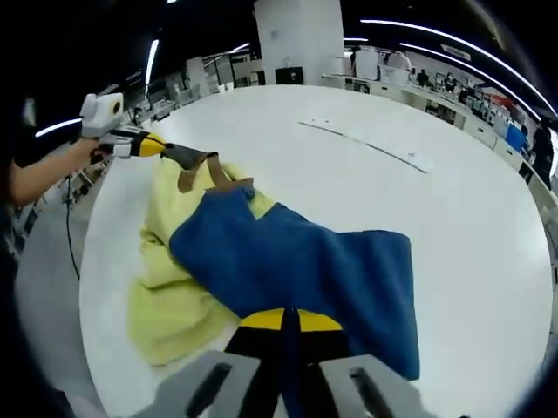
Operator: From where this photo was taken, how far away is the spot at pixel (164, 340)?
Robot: 11.0 cm
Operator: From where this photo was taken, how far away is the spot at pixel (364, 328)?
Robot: 10.3 cm
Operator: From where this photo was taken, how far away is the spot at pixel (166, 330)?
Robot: 11.7 cm
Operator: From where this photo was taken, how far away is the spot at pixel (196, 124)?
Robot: 55.0 cm
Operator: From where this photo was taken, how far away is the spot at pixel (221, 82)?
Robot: 413.5 cm
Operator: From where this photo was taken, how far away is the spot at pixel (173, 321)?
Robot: 12.3 cm
